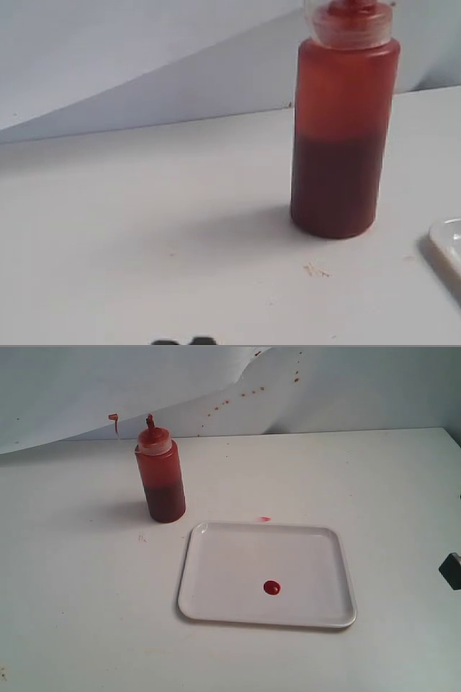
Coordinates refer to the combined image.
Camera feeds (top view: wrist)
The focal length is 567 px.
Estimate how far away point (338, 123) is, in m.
0.413
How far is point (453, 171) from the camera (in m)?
0.534
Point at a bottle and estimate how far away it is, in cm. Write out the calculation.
Location: (341, 138)
Edges: (295, 112), (387, 123)
Span in the image = √((387 − 295)² + (123 − 112)²) = 93 px
Physical span ≈ 6.7 cm
Distance = focal length × physical span ÷ span in the image = 567 × 6.7 ÷ 93 = 40.8 cm
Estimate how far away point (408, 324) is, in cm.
37.4
